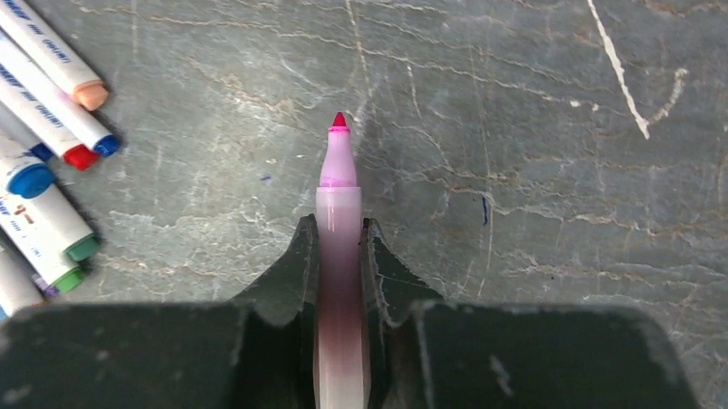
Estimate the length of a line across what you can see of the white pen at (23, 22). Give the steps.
Real size ≈ 1.3 cm
Endpoints: (10, 36), (34, 12)
Size in pixels = √((34 - 10)² + (36 - 12)²) = 34 px
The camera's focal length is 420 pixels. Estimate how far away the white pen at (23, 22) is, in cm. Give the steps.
Depth = focal length × real size / size in pixels = 420 × 1.3 / 34 = 16.1 cm
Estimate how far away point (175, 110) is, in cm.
16.7
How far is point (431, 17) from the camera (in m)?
0.148
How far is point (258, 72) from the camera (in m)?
0.160
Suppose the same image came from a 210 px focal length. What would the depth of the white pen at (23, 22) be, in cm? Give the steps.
Depth = focal length × real size / size in pixels = 210 × 1.3 / 34 = 8.0 cm
